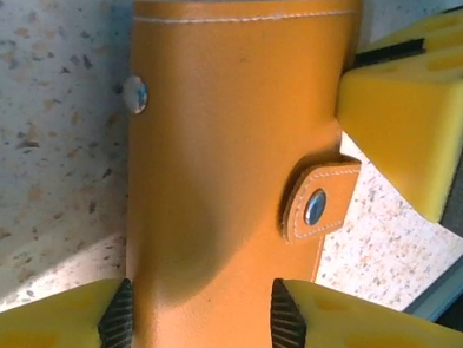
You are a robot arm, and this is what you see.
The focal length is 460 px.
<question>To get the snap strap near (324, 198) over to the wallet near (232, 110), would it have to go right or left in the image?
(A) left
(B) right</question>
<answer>A</answer>
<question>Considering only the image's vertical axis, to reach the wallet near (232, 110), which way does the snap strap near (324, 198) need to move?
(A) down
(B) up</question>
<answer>B</answer>
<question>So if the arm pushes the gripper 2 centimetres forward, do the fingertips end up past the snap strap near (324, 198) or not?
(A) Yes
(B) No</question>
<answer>B</answer>
